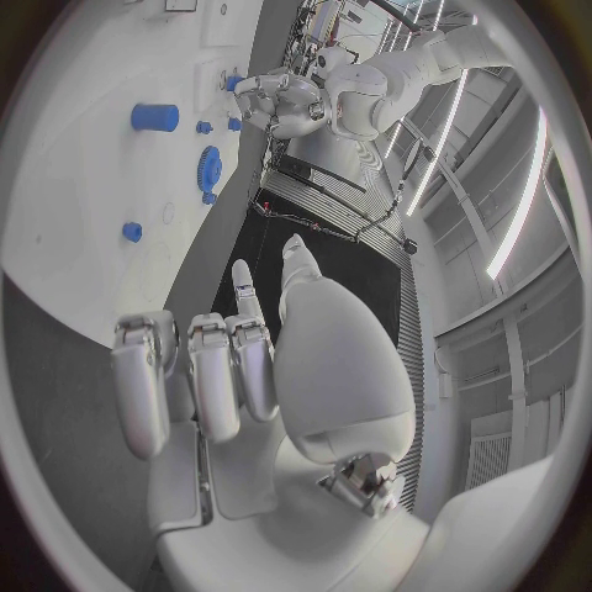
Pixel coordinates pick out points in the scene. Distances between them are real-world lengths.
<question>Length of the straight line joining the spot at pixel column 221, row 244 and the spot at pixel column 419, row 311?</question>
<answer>2.097 m.</answer>
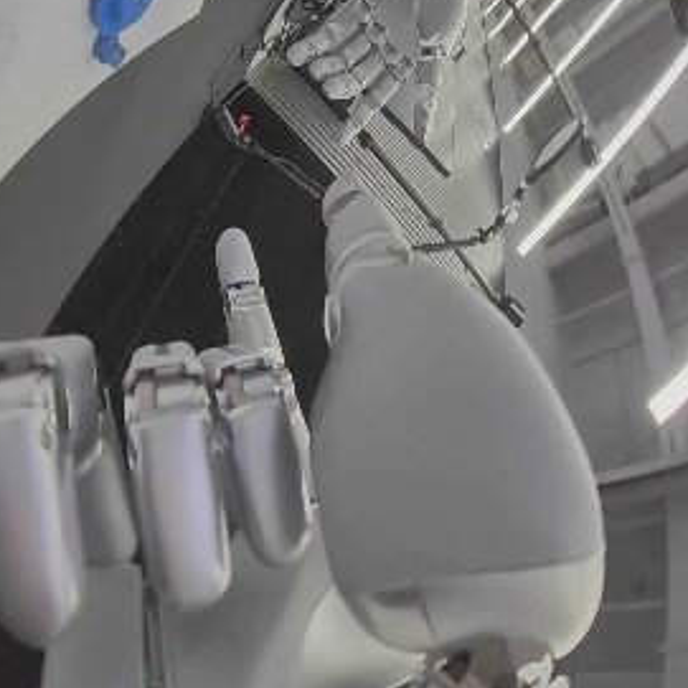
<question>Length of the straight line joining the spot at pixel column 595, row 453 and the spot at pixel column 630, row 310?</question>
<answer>1.023 m.</answer>
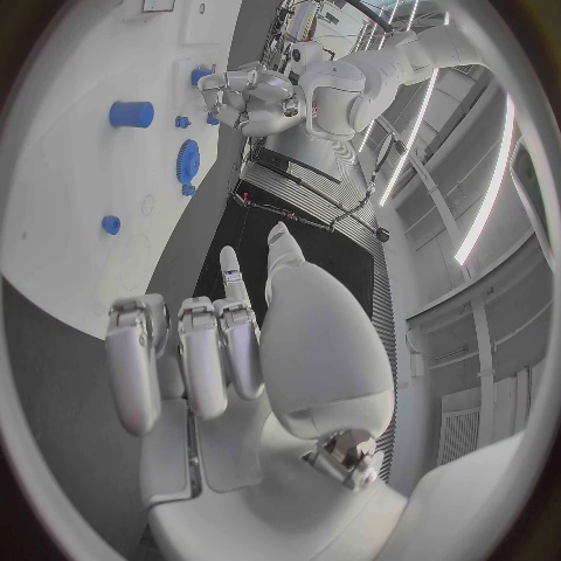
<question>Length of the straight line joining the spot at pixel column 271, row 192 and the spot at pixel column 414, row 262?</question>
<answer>2.655 m.</answer>
